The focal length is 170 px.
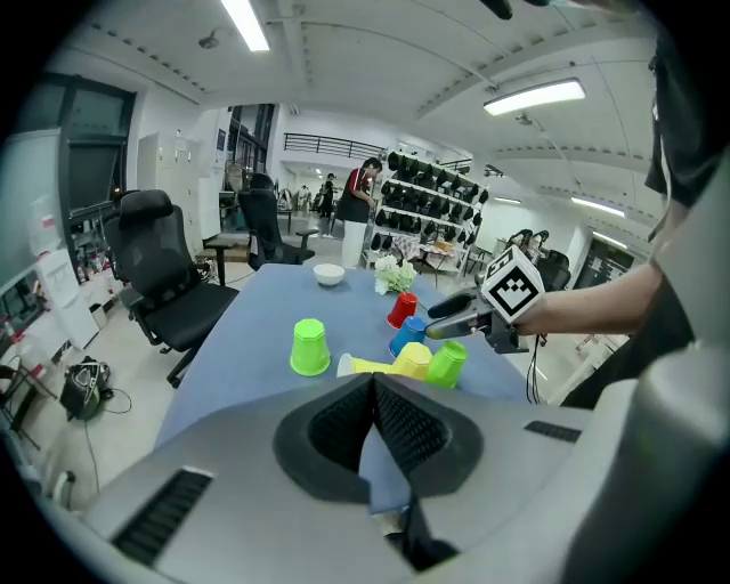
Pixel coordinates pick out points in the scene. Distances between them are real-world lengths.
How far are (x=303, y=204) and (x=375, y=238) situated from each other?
3.226 m

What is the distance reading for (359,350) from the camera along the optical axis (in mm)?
343

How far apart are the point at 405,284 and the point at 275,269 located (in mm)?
483

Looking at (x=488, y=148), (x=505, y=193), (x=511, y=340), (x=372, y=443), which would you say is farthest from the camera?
(x=505, y=193)

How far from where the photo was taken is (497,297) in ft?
0.661

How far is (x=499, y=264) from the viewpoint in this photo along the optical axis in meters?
0.223

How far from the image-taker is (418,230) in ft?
8.757

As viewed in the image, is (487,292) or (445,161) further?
(445,161)

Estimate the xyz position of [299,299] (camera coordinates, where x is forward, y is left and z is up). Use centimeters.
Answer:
(46.3, 19.6, -2.6)

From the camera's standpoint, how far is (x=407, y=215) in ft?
8.318

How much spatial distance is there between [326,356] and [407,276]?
410 millimetres

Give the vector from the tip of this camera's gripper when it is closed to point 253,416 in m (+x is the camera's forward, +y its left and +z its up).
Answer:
(-0.053, 0.059, -0.002)

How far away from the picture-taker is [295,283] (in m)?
0.537

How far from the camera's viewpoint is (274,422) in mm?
56

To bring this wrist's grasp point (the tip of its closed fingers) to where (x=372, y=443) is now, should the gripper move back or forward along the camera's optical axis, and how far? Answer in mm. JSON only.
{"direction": "forward", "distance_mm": 80}

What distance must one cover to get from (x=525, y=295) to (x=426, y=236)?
2.266 meters

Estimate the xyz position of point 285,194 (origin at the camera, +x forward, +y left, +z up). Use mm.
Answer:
(2714, 1515, 1738)

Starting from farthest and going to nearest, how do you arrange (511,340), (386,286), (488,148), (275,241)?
1. (488,148)
2. (275,241)
3. (386,286)
4. (511,340)

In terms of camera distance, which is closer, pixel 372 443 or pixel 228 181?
pixel 372 443

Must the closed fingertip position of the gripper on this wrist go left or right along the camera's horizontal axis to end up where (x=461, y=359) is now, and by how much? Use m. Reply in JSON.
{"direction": "right", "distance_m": 0.146}

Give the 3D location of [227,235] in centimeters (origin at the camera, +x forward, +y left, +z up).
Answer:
(266.1, 270.1, 104.2)

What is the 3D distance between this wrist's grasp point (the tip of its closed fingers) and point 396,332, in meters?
0.314

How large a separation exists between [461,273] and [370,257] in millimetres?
2141

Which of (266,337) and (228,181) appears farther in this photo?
(228,181)

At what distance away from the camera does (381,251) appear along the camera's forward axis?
269.3 cm

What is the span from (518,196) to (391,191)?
393.0 centimetres

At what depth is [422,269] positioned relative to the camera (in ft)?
9.348
